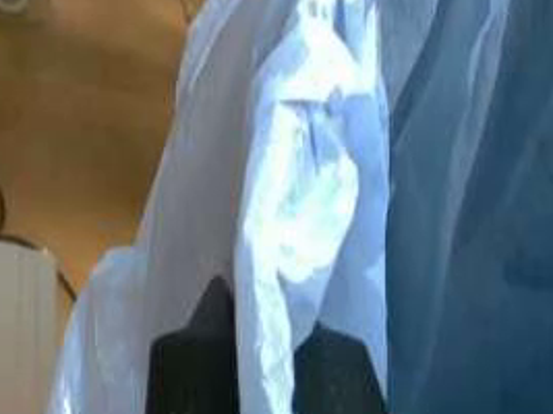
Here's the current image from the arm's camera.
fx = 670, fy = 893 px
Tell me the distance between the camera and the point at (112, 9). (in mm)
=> roughly 1415 mm
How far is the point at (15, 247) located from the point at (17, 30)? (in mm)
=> roughly 480 mm
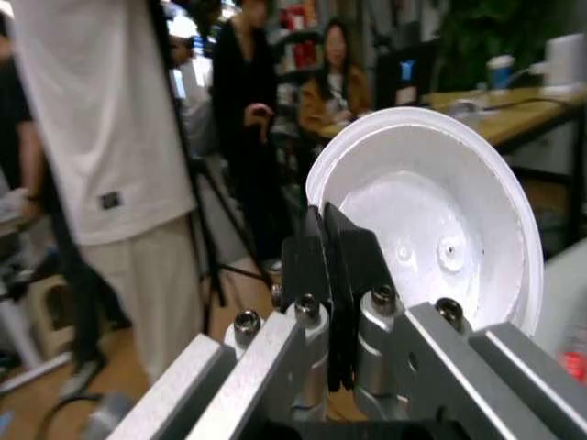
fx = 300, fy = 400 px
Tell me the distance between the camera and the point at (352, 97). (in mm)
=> roughly 2136 mm
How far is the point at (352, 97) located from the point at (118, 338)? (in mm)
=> roughly 2056 mm
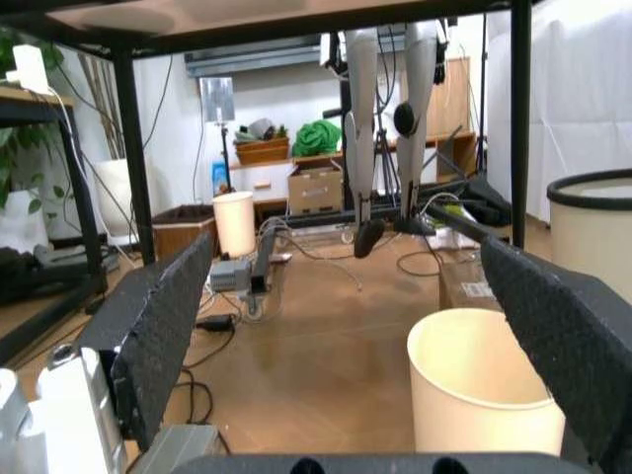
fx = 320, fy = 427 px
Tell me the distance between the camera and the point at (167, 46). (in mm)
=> roughly 907 mm
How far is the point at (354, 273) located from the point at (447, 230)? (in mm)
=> roughly 534 mm
